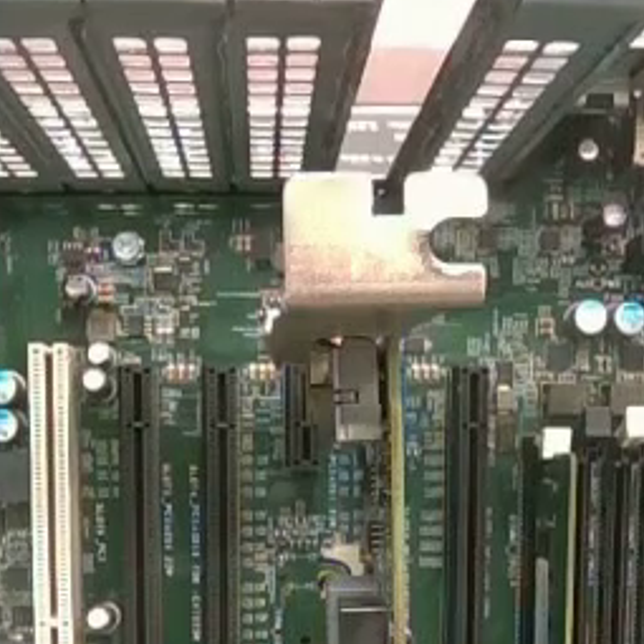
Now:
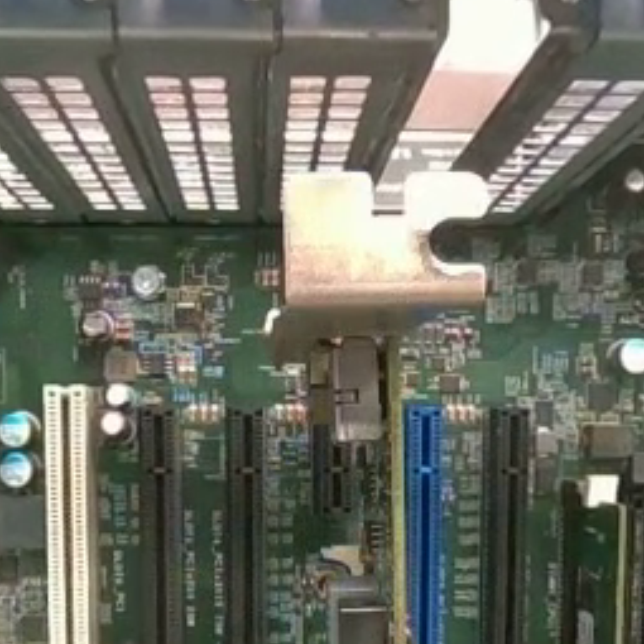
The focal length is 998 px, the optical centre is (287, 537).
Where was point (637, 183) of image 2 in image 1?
[590, 152]
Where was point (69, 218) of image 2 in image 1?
[52, 186]
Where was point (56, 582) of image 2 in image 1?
[40, 531]
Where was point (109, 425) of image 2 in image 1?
[91, 382]
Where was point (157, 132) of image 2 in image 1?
[129, 96]
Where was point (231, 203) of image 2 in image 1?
[204, 171]
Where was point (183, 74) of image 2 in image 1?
[146, 35]
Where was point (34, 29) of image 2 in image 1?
out of view
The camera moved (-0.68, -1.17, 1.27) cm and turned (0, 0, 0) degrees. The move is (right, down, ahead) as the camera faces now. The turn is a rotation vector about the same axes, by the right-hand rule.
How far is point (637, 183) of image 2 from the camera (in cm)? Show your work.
Match in image 1: (590, 152)
Lens distortion: small
With the camera's turn undone = (590, 152) rotated by (0, 0, 0) degrees = (590, 152)
Parallax in x = 590 - 637 = -47 px
Pixels from centre = 590 - 287 = 303 px
Depth = (focal length * move right - pixels from centre * move ahead) / parallax = (998 * (-0.68) - 303 * 1.27) / (-47) = (-678.64 - 384.81) / (-47) = -1063.45 / (-47) = 22.6 cm
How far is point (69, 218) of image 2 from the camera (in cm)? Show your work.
Match in image 1: (52, 186)
Lens distortion: small
With the camera's turn undone = (52, 186) rotated by (0, 0, 0) degrees = (52, 186)
Parallax in y = 186 - 218 = -32 px
Pixels from centre = 186 - 537 = -351 px
Depth = (focal length * move down - pixels from centre * move ahead) / parallax = (998 * (-1.17) - (-351) * 1.27) / (-32) = (-1167.66 - (-445.77)) / (-32) = -721.89 / (-32) = 22.6 cm
